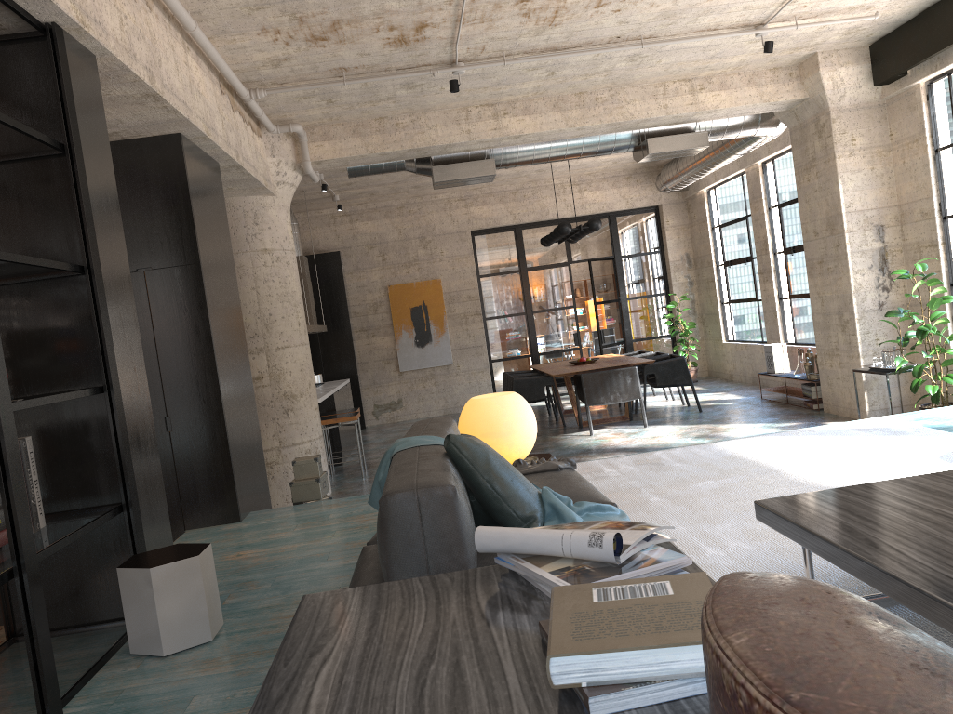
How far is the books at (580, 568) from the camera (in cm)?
163.2
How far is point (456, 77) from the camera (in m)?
6.706
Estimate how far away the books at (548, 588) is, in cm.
164.3
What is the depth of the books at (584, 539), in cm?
171.1
